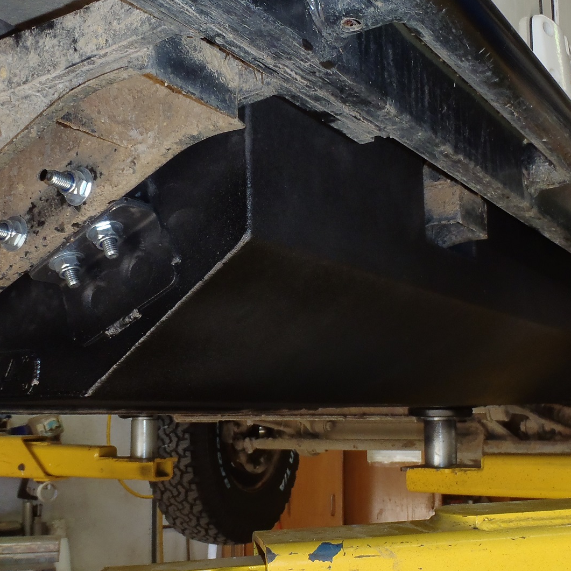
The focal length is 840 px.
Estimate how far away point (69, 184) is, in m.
0.515
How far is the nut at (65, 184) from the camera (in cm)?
52.7
